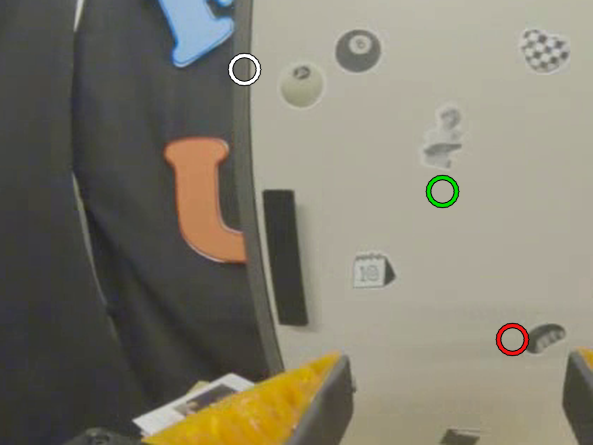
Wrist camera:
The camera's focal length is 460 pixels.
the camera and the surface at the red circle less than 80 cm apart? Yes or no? yes
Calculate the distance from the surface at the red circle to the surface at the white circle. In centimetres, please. About 39.9 cm, straight-line.
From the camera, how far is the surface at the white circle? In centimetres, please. I'd estimate 42.0 cm.
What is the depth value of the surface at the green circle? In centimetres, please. Maybe 39.3 cm.
